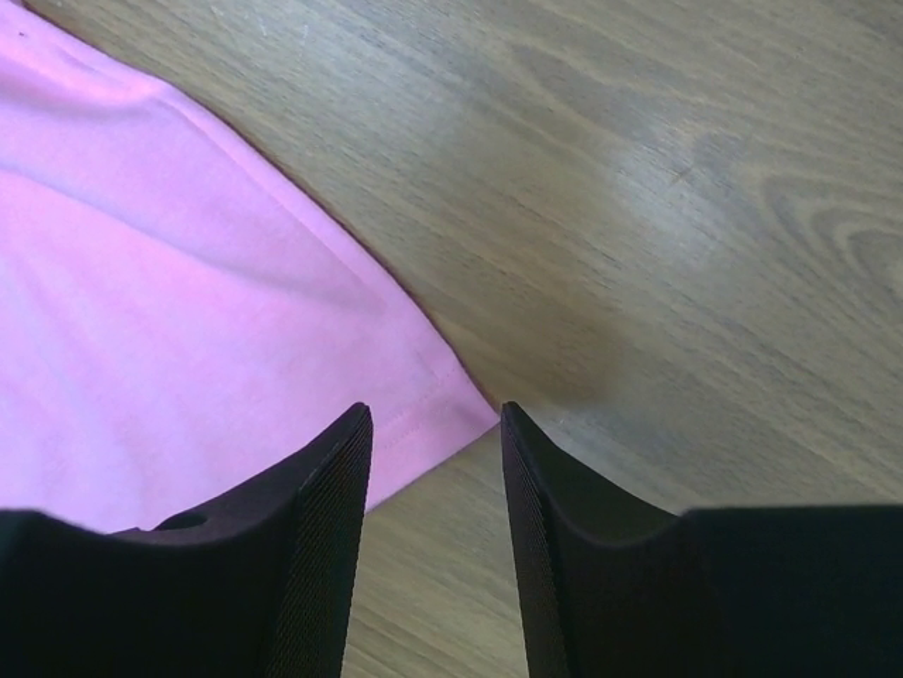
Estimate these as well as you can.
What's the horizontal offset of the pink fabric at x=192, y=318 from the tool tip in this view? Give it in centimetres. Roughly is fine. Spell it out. Left nine centimetres
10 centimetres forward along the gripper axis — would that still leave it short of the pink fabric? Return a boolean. False
